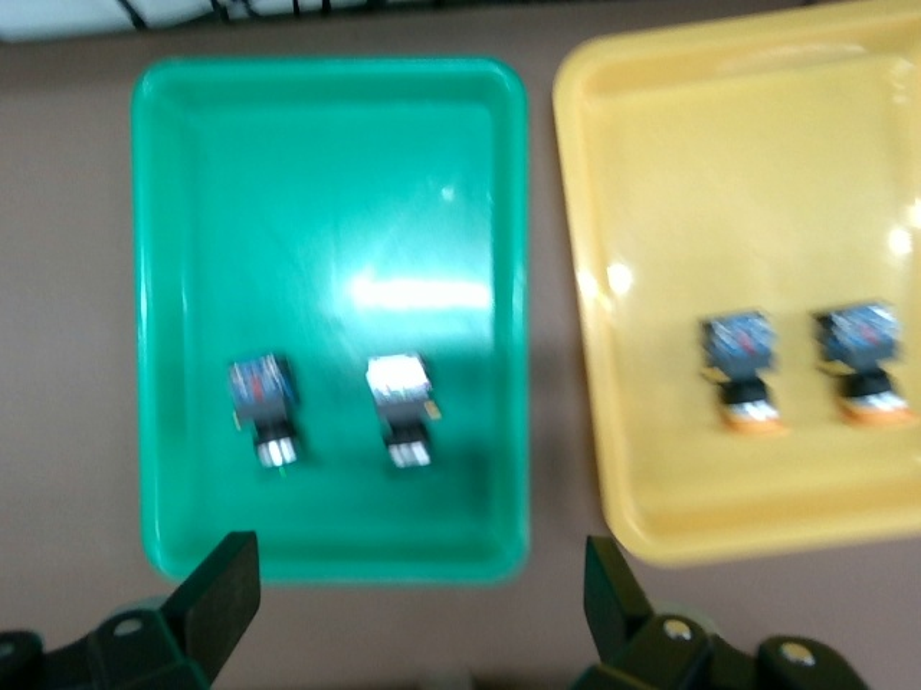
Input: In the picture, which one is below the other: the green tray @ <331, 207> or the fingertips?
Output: The fingertips.
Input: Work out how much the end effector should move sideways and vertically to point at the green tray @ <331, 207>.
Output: 7.7 centimeters left; 12.9 centimeters up.
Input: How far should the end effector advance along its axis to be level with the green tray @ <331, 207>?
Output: Roughly 22.9 centimeters.
